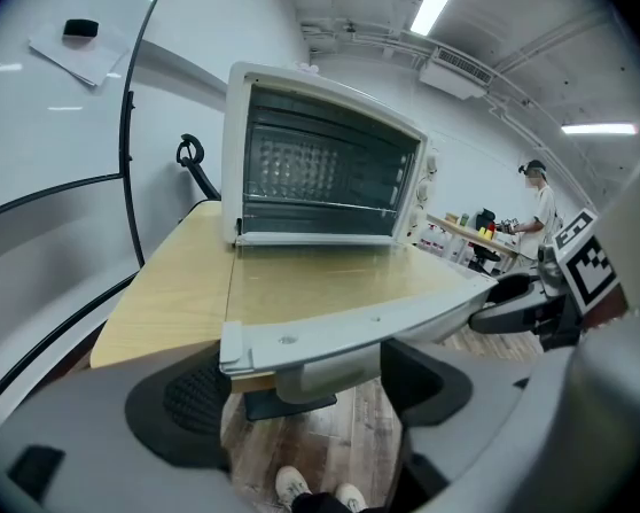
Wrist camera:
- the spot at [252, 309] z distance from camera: 17.1 cm
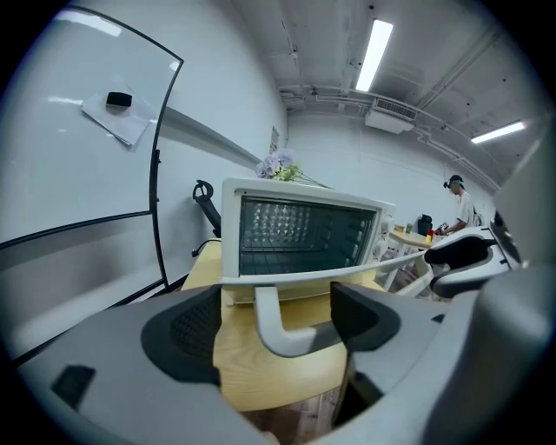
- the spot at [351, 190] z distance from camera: 271.0 cm
